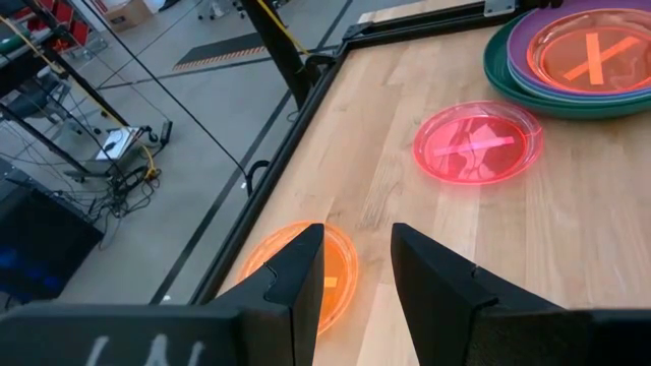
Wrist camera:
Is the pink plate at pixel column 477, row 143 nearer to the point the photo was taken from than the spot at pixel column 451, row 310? Nope
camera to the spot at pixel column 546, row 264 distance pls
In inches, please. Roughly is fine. 12 in
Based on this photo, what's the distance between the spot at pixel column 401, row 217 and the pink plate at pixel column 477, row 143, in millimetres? 150 mm
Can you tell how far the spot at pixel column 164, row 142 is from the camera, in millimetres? 2854 mm
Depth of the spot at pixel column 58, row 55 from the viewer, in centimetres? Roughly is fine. 229 cm
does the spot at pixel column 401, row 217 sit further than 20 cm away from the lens Yep
